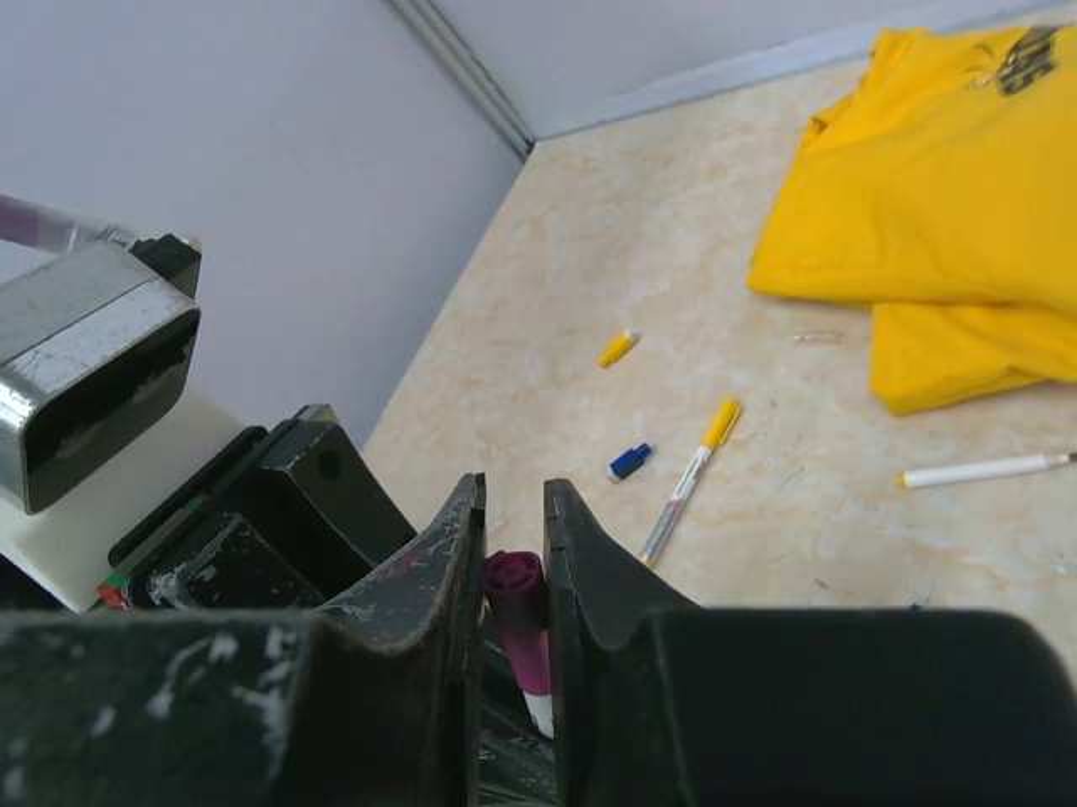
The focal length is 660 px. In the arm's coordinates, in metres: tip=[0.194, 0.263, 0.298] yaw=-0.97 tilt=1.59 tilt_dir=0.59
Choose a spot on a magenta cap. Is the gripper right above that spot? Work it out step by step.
Magenta cap: at (514, 580)
Where the gripper would land: (872, 756)
Gap right in the picture ≈ 0.004 m
Gap up in the picture ≈ -0.024 m, ignoring height (the point only appears above the landing spot because of the viewpoint)
Picture right, in the arm's axes = (cos(yaw), sin(yaw)) = (cos(-0.97), sin(-0.97)) = (0.565, -0.825)
Picture up, in the arm's axes = (-sin(yaw), cos(yaw)) = (0.825, 0.565)
Move = gap right * picture right + gap up * picture up = 0.004 * (0.565, -0.825) + (-0.024) * (0.825, 0.565) = (-0.018, -0.017) m
New position = tip + move = (0.194, 0.263) + (-0.018, -0.017) = (0.176, 0.246) m
Distance to move = sqrt((-0.018)^2 + (-0.017)^2) = 0.025 m
Lined up (within 0.02 m)? 0.025 >= 0.02, so no
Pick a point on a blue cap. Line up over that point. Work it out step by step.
Blue cap: at (630, 459)
Where the gripper would land: (872, 756)
Gap right in the picture ≈ -0.105 m
Gap up in the picture ≈ 0.220 m
Picture right, in the arm's axes = (cos(yaw), sin(yaw)) = (cos(-0.97), sin(-0.97)) = (0.565, -0.825)
Picture up, in the arm's axes = (-sin(yaw), cos(yaw)) = (0.825, 0.565)
Move = gap right * picture right + gap up * picture up = -0.105 * (0.565, -0.825) + 0.220 * (0.825, 0.565) = (0.122, 0.211) m
New position = tip + move = (0.194, 0.263) + (0.122, 0.211) = (0.316, 0.474) m
Distance to move = sqrt(0.122^2 + 0.211^2) = 0.244 m
Lined up before moving (within 0.02 m)? 0.244 >= 0.02, so no
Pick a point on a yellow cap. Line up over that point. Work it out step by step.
Yellow cap: at (618, 348)
Where the gripper would land: (872, 756)
Gap right in the picture ≈ -0.103 m
Gap up in the picture ≈ 0.338 m
Picture right, in the arm's axes = (cos(yaw), sin(yaw)) = (cos(-0.97), sin(-0.97)) = (0.565, -0.825)
Picture up, in the arm's axes = (-sin(yaw), cos(yaw)) = (0.825, 0.565)
Move = gap right * picture right + gap up * picture up = -0.103 * (0.565, -0.825) + 0.338 * (0.825, 0.565) = (0.221, 0.276) m
New position = tip + move = (0.194, 0.263) + (0.221, 0.276) = (0.415, 0.539) m
Distance to move = sqrt(0.221^2 + 0.276^2) = 0.354 m
Lined up before moving (within 0.02 m)? 0.354 >= 0.02, so no
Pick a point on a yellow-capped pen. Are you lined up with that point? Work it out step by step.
Yellow-capped pen: at (695, 466)
Where the gripper would land: (872, 756)
Gap right in the picture ≈ -0.056 m
Gap up in the picture ≈ 0.194 m
Picture right, in the arm's axes = (cos(yaw), sin(yaw)) = (cos(-0.97), sin(-0.97)) = (0.565, -0.825)
Picture up, in the arm's axes = (-sin(yaw), cos(yaw)) = (0.825, 0.565)
Move = gap right * picture right + gap up * picture up = -0.056 * (0.565, -0.825) + 0.194 * (0.825, 0.565) = (0.128, 0.156) m
New position = tip + move = (0.194, 0.263) + (0.128, 0.156) = (0.322, 0.419) m
Distance to move = sqrt(0.128^2 + 0.156^2) = 0.202 m
Lined up (within 0.02 m)? 0.202 >= 0.02, so no
